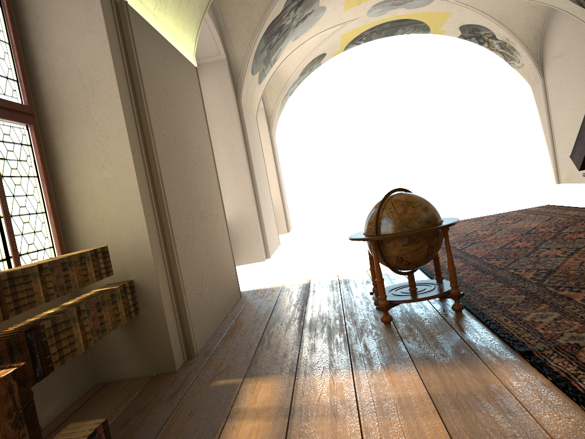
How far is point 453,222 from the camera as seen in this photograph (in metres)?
5.46

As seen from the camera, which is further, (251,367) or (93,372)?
(93,372)

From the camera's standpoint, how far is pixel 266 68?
15376 mm

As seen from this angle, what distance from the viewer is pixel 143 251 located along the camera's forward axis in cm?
523

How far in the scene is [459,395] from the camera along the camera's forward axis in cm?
357

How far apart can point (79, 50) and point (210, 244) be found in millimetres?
3171

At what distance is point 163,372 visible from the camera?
532 centimetres

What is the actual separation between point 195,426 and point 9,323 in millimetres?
1794

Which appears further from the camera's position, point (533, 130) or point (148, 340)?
point (533, 130)

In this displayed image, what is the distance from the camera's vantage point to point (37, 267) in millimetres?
3650

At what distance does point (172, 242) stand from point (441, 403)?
133 inches

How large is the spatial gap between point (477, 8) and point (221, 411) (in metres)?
18.8

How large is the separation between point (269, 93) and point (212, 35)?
8421mm

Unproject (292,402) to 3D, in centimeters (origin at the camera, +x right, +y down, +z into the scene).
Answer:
(0, 135, 396)

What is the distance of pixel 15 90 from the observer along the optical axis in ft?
16.0

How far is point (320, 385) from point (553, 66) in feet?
63.8

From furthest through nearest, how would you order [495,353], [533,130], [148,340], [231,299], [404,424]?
[533,130] > [231,299] > [148,340] > [495,353] > [404,424]

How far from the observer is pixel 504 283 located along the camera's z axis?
6317 mm

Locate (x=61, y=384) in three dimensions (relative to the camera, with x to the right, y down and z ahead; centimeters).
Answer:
(-218, 147, 478)

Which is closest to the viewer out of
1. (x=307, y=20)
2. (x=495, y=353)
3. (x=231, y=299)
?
(x=495, y=353)

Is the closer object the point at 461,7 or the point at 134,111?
the point at 134,111

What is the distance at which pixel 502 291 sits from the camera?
593 centimetres

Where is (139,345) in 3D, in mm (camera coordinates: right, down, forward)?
(-1609, 1215, 5314)
